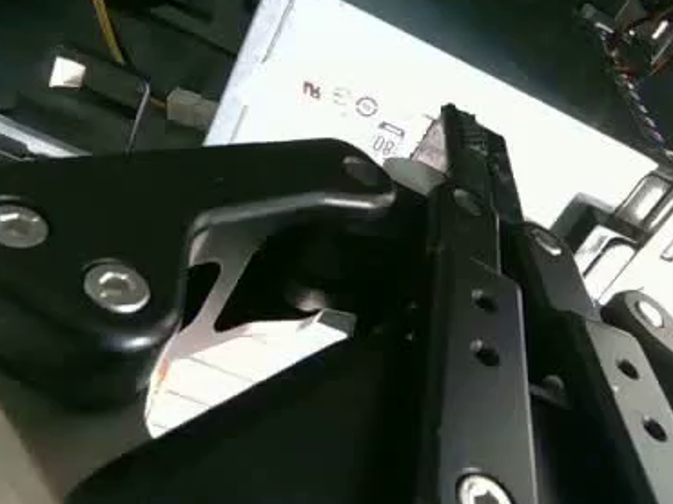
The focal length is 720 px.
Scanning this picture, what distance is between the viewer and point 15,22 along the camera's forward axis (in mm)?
311

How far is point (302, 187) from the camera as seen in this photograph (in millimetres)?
103

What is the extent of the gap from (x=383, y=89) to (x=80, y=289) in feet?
0.503

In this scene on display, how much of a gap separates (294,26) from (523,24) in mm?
108

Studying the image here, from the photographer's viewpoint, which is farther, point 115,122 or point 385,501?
point 115,122

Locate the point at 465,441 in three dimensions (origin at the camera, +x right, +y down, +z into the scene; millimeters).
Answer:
(12, 18, 69)

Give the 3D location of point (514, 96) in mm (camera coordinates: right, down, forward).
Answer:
(53, -46, 208)

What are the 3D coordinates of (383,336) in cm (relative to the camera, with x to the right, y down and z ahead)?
(0.6, 1.1, 9.3)

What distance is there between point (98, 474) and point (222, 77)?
0.310 metres

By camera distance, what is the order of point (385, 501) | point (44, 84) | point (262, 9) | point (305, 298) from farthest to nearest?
point (44, 84)
point (262, 9)
point (305, 298)
point (385, 501)

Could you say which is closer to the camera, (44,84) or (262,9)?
(262,9)

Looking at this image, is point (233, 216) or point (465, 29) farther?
point (465, 29)

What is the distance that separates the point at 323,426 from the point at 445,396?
0.042 feet

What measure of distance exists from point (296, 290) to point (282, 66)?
0.117 metres

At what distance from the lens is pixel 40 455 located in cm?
6.9

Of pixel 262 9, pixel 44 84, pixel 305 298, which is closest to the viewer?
pixel 305 298

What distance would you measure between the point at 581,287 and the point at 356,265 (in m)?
0.036

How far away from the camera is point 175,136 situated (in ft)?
0.953

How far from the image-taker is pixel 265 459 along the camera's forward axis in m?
0.070

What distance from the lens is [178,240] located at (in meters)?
0.085

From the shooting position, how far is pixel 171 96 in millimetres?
293

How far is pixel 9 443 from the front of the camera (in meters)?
0.071

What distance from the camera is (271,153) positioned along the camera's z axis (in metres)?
0.108
